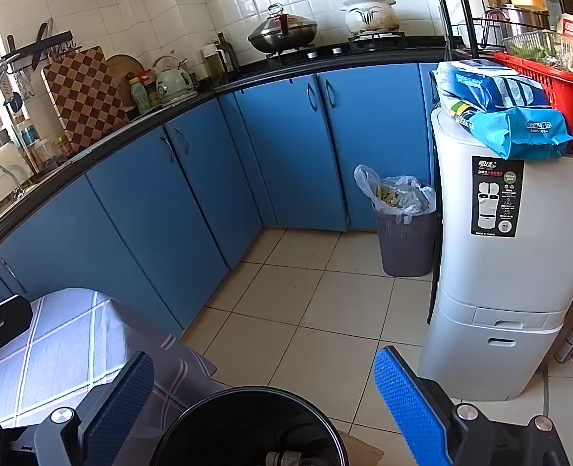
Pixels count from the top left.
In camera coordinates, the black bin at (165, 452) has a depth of 267 millimeters.
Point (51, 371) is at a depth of 310 millimeters.
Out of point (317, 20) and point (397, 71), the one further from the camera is point (317, 20).
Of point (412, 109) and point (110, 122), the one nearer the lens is point (412, 109).
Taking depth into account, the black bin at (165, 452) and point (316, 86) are 1139 millimeters apart.
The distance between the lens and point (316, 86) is 1037 millimeters.
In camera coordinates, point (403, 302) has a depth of 1022 millimeters.
